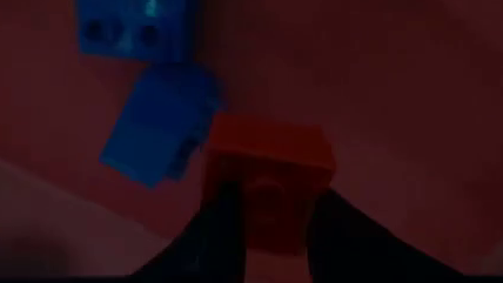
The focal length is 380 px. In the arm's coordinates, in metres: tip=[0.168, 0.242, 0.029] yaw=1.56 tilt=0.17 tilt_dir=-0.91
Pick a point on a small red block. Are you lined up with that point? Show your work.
Small red block: at (267, 166)
Going straight down, the gripper lands at: (277, 195)
Gap right in the image ≈ -0.003 m
Gap up in the image ≈ 0.015 m
Image right, in the arm's axes = (cos(yaw), sin(yaw)) = (cos(1.56), sin(1.56)) = (0.011, 1.000)
Image up, in the arm's axes = (-sin(yaw), cos(yaw)) = (-1.000, 0.011)
Move = gap right · image right + gap up · image up = -0.003 · (0.011, 1.000) + 0.015 · (-1.000, 0.011) = (-0.015, -0.003) m
Goal = tip + move = (0.168, 0.242) + (-0.015, -0.003) = (0.153, 0.239) m
Distance to move = √((-0.015)² + (-0.003)²) = 0.015 m
Lined up (within 0.02 m)? 0.015 < 0.02, so yes
